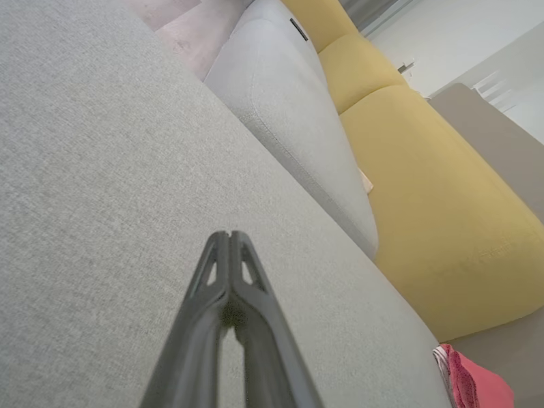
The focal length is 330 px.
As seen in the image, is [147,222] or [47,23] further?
[47,23]

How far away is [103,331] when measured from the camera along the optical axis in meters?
0.153

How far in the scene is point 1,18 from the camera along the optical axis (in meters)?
0.195

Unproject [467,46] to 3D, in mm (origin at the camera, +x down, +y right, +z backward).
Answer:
(-901, 1113, -2042)

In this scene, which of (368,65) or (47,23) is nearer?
(47,23)

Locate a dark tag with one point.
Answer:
[299,28]

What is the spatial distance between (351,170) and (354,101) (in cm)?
91.3

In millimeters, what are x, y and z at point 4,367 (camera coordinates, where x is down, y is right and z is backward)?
(66, -106, -116)

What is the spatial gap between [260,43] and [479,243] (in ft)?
2.745

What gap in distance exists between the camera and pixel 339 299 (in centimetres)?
37.3

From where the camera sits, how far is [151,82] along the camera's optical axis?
303 millimetres

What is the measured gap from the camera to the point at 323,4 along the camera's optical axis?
2612 mm

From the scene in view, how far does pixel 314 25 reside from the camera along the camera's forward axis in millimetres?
2687

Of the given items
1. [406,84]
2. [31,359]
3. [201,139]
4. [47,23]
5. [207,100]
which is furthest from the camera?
[406,84]

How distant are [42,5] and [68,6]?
3.1 cm

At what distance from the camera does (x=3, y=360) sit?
116 mm

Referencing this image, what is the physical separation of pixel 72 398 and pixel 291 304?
0.190 m

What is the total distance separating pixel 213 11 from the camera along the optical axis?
225.4cm
